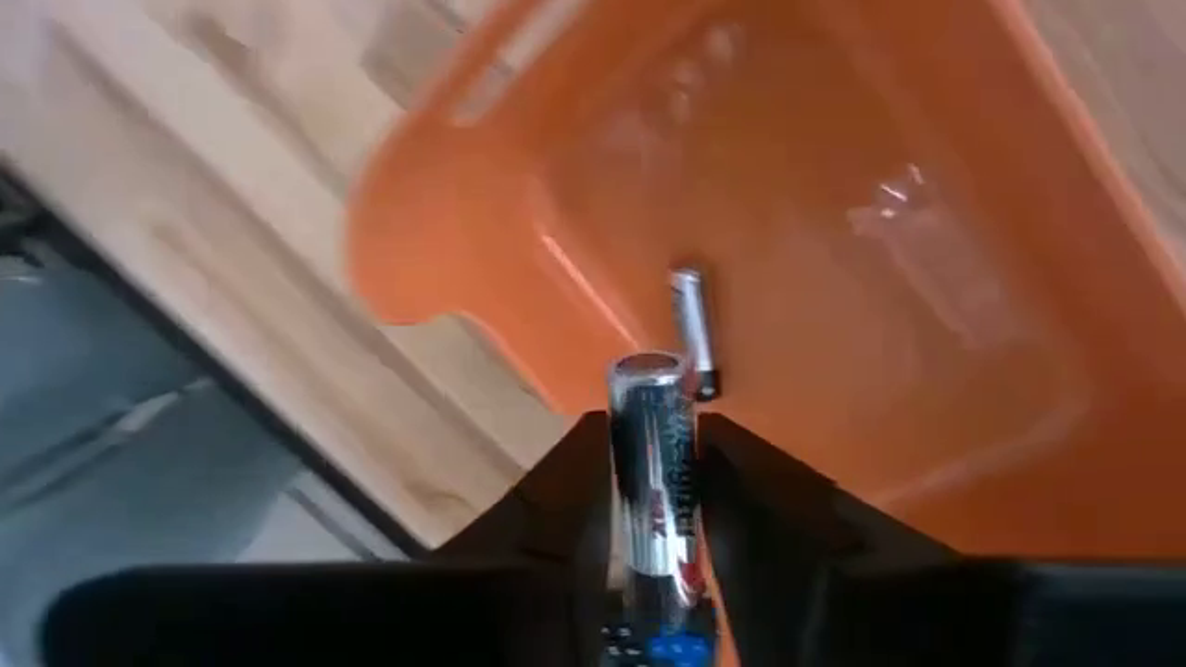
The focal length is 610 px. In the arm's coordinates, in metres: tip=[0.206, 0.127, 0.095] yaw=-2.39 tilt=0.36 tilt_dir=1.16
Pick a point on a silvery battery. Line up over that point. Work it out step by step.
Silvery battery: pixel (653, 454)
Spot straight below the gripper: (663, 437)
Offset right in the picture: about 0.002 m
Offset up in the picture: about 0.006 m (measured in the arm's xy plane; from this camera angle, the point appears below the landing spot)
Picture right, in the arm's axes = (cos(yaw), sin(yaw)) = (cos(-2.39), sin(-2.39)) = (-0.731, -0.683)
Picture up, in the arm's axes = (-sin(yaw), cos(yaw)) = (0.683, -0.731)
Move = offset right * picture right + offset up * picture up = 0.002 * (-0.731, -0.683) + 0.006 * (0.683, -0.731) = (0.003, -0.006) m
New position = tip + move = (0.206, 0.127) + (0.003, -0.006) = (0.209, 0.121) m
Distance to move = sqrt(0.003^2 + (-0.006)^2) = 0.007 m
Lined up already (within 0.02 m)? 0.007 < 0.02, so yes
